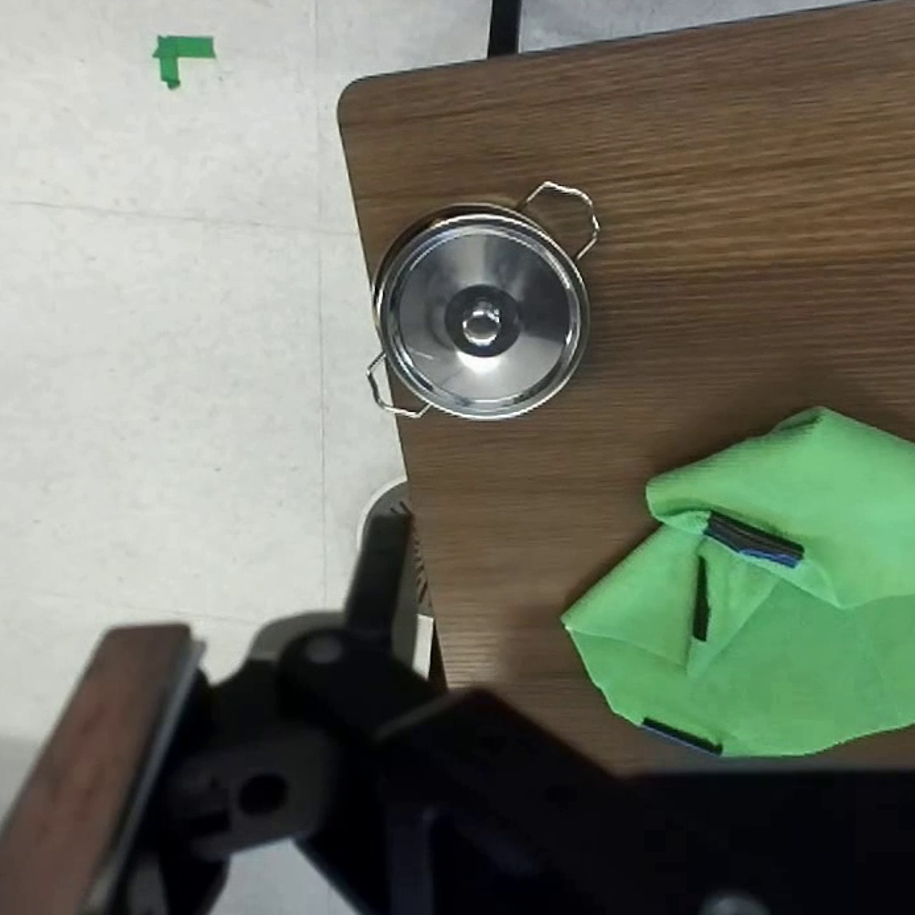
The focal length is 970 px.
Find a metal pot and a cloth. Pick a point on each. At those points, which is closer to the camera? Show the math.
Metal pot: pixel (479, 299), depth: about 46.7 cm
Cloth: pixel (808, 662), depth: about 54.5 cm
Compare the depths: 46.7 < 54.5
Answer: metal pot
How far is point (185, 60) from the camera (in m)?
1.228
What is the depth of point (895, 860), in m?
0.082
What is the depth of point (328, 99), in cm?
121.2
